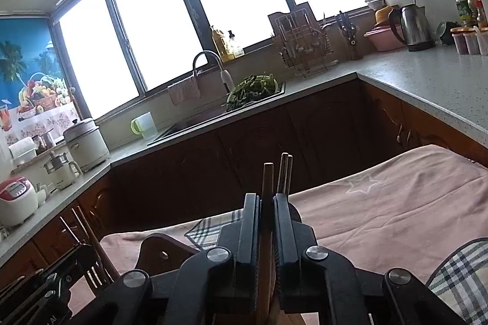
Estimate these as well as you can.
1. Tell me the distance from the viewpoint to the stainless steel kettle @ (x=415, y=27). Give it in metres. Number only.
1.063
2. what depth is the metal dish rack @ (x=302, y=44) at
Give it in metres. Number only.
1.488
